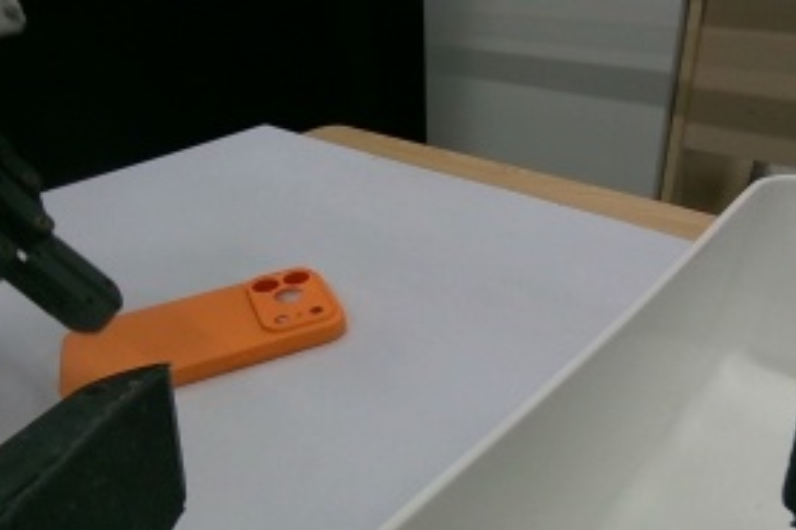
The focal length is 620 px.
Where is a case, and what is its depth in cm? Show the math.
Position in the image: (199, 336)
Edge pixels: (62, 374), (338, 298)
Size in pixels = sqrt((338 - 62)^2 + (374 - 298)^2) = 286 px
True size ≈ 14.5 cm
Distance = focal length * true size / size in pixels = 620 * 14.5 / 286 = 31.4 cm
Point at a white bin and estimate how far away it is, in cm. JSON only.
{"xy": [737, 474], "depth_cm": 24.8}
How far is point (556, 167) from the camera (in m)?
1.621
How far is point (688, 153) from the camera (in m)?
1.476
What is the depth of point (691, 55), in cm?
130.6
